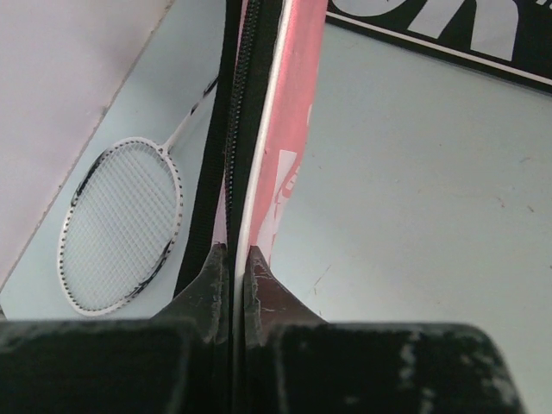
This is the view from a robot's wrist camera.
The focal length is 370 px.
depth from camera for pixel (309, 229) about 13.9 inches
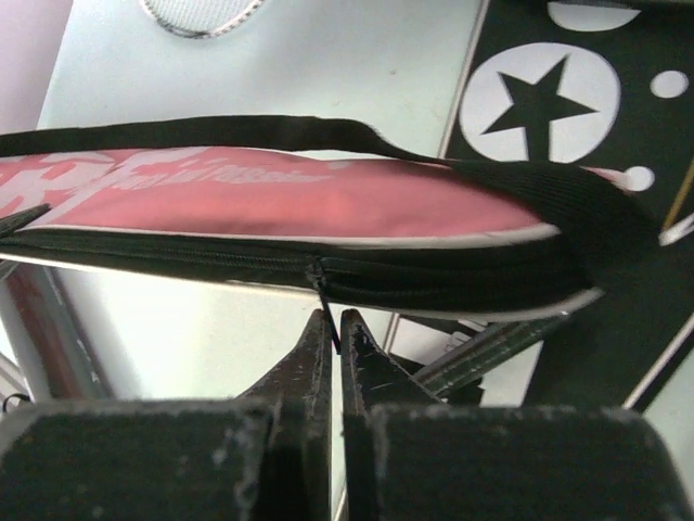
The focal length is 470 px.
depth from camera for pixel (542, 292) about 4.8 inches
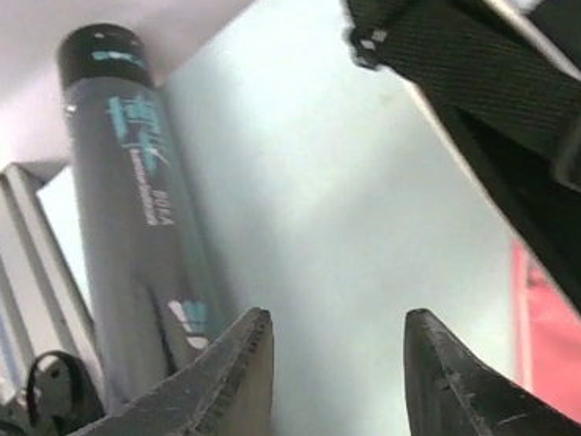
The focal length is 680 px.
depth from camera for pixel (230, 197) about 17.6 inches
